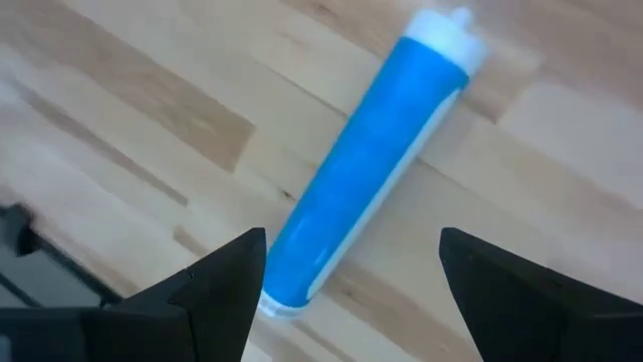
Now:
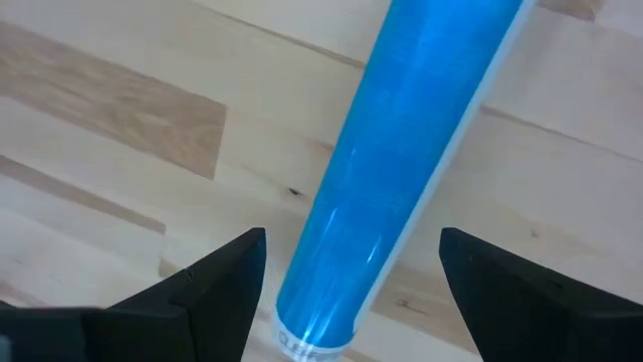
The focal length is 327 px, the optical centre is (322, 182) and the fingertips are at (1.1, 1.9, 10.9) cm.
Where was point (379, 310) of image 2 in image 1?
[329, 295]
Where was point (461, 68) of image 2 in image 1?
[402, 130]
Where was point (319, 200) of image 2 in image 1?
[300, 205]
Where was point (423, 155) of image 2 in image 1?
[370, 184]
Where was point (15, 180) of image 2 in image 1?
[76, 138]
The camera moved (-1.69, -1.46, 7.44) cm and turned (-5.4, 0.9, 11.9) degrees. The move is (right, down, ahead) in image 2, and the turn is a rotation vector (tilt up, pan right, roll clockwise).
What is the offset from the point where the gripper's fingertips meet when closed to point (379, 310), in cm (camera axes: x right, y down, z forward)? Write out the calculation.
Same point in image 1: (329, 295)
Lens distortion: small
Without the rotation = (329, 295) rotated by (5.4, -0.9, -11.9) degrees = (343, 258)
Disparity in y = 258 - 310 = -52 px
Pixels from centre = 258 - 182 = 76 px
Depth = (focal length · move down - pixels from centre · move ahead) / disparity = (327 · (-1.46) - 76 · 7.44) / (-52) = (-477.42 - 565.44) / (-52) = -1042.86 / (-52) = 20.1 cm
Right of the camera = (x - centre x) · depth / focal length = (379 - 322) · 20.1 / 327 = 3.5 cm
Down from the camera = (y - centre y) · depth / focal length = (310 - 182) · 20.1 / 327 = 7.9 cm
Offset = (right, down, depth) - fingertips = (3.5, 7.9, 20.1) - (1.1, 1.9, 10.9) = (2.4, 6.0, 9.2) cm
Between the fingers? no
